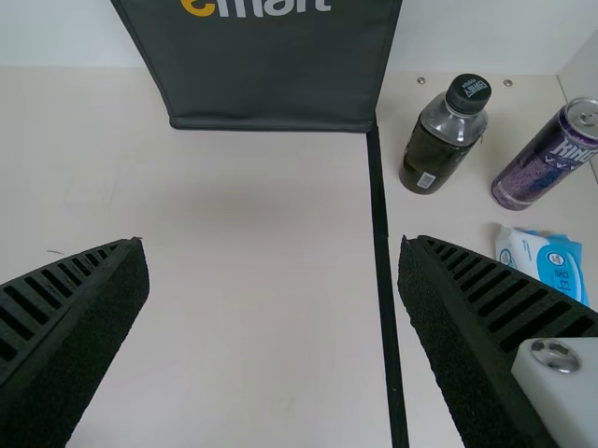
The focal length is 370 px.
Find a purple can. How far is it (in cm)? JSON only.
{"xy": [547, 159], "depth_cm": 40.4}
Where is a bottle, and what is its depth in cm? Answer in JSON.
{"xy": [444, 135], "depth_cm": 40.2}
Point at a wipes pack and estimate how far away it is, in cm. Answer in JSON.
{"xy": [542, 262], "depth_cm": 42.2}
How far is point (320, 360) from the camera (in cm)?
41.2
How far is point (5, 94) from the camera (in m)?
0.57
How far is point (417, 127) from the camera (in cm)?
43.1
